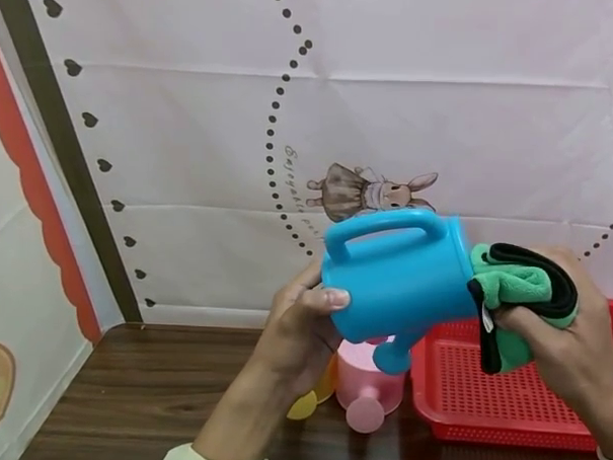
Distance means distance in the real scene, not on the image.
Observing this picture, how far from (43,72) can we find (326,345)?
457mm

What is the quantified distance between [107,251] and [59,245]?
6.5 centimetres

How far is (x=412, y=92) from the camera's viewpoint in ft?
1.904

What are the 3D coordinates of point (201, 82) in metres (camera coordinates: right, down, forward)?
(-0.113, -0.182, 0.597)

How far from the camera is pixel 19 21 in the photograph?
58.1cm

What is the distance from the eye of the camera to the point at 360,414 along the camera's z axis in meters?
0.525

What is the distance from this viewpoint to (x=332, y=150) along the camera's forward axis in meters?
0.625

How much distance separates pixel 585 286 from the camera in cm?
32.5

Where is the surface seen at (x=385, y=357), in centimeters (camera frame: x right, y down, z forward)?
(7.9, 14.2, 48.0)

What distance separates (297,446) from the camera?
24.14 inches

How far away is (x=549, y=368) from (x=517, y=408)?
37.7 cm

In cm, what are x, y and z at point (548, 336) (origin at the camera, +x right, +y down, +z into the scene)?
(16.6, 8.1, 31.4)

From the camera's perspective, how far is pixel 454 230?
366mm

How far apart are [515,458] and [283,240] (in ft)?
1.478

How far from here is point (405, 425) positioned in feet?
2.067

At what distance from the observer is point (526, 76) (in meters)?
0.551

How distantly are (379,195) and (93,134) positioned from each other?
354 millimetres
